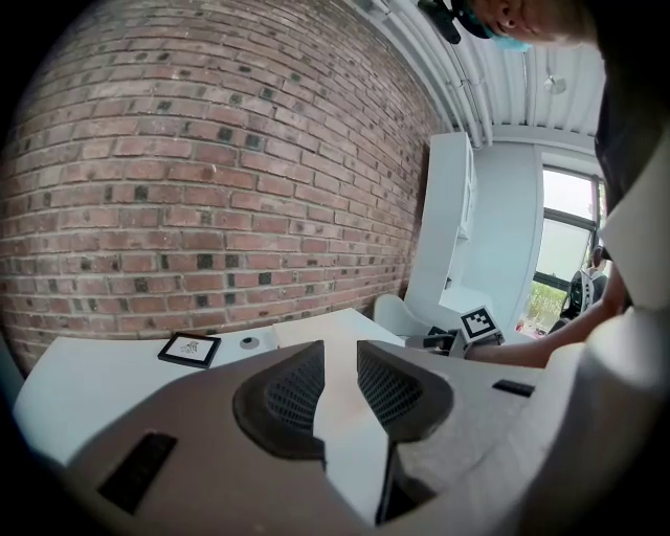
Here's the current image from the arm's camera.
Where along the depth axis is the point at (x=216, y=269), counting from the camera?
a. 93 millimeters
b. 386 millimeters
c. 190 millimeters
b.
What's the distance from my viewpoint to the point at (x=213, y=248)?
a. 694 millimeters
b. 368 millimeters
b.
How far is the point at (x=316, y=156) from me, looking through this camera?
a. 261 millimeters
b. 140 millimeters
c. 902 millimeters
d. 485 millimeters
d.
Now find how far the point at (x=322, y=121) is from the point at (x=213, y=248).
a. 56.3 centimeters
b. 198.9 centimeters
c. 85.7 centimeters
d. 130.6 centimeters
a.
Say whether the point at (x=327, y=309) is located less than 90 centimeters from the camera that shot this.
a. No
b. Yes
b.
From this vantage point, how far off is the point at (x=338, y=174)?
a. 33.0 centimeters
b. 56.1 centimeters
b.
